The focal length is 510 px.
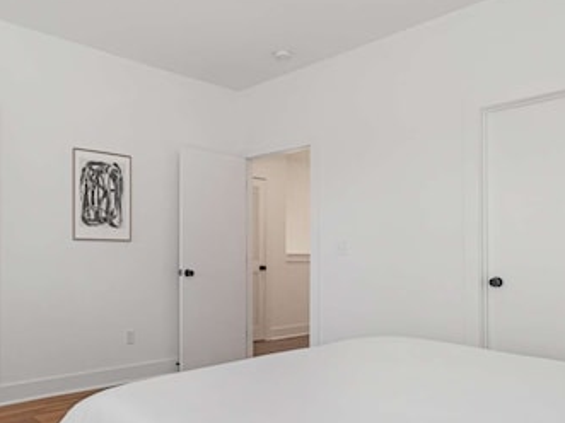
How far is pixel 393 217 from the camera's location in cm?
366

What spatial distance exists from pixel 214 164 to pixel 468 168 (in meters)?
2.03

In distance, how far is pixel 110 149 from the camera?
12.5 feet

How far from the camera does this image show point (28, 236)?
327 centimetres

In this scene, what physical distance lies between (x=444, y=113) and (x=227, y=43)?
5.07ft

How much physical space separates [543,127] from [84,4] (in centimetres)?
276

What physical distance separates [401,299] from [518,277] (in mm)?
698

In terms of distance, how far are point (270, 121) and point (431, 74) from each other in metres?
1.45

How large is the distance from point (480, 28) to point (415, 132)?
2.25ft

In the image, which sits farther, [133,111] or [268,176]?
[268,176]

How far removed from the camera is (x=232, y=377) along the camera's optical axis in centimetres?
166

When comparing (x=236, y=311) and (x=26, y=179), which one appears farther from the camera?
(x=236, y=311)

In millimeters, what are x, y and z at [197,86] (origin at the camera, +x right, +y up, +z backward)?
(-764, 1087, -4494)

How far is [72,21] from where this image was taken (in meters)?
3.27

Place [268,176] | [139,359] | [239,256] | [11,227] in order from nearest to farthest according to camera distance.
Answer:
[11,227] → [139,359] → [239,256] → [268,176]

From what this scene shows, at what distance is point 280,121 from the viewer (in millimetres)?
4462

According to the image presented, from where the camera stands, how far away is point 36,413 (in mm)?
2908

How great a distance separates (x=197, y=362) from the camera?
4165 mm

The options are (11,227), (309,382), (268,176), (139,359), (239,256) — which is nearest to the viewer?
(309,382)

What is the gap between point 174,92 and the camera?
4.31m

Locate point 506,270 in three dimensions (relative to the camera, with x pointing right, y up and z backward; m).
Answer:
(1.27, -0.35, -3.21)

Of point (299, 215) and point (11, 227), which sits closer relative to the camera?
point (11, 227)

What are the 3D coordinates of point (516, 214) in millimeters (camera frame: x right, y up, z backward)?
(1311, -27, -3207)
